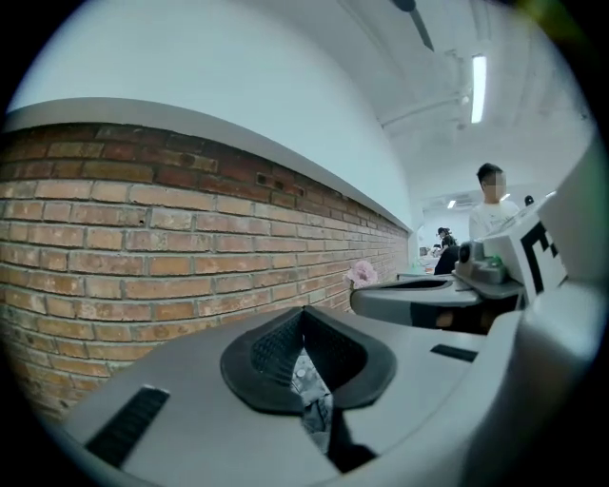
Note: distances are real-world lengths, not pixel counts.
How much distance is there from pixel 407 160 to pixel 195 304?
160.48 inches

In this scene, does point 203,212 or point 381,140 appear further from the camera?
point 381,140

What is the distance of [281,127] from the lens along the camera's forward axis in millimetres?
364

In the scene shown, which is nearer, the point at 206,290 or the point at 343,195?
the point at 206,290

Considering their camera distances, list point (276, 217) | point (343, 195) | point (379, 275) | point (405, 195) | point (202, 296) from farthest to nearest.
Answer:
point (405, 195) → point (379, 275) → point (343, 195) → point (276, 217) → point (202, 296)

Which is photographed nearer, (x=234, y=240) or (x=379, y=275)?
(x=234, y=240)

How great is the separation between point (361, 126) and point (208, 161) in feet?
3.576

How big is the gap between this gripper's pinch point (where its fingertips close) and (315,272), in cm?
52.7

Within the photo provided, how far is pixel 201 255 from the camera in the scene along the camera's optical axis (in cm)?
33.5

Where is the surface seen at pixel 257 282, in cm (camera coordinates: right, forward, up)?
(-14.6, 43.9, -13.6)

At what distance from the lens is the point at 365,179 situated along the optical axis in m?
0.776

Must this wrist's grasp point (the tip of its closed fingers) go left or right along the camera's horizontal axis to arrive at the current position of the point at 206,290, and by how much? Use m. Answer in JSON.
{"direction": "left", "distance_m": 0.268}

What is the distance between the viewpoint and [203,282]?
33.1 cm

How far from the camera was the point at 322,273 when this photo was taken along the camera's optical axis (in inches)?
25.81

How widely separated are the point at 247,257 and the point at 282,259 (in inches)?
5.08

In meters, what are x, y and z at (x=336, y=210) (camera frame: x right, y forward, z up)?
(0.185, 0.768, 0.161)

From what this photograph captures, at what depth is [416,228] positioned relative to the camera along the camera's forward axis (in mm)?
2453

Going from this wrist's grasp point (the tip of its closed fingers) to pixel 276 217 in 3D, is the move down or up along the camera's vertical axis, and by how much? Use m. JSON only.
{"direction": "up", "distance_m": 0.135}

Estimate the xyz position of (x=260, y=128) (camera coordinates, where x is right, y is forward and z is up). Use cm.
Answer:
(-11.3, 31.6, 29.5)

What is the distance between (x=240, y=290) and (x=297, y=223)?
327 mm

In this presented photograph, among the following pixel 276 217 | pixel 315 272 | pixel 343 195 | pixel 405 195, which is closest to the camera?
pixel 276 217

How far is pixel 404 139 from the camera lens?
2.048m

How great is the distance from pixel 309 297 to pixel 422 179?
3.483m

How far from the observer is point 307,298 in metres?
0.583

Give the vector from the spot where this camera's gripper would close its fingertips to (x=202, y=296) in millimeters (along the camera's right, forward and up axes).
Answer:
(-278, 215, -99)

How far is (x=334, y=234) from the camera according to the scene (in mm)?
741

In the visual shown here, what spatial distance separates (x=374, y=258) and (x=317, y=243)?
2.395 feet
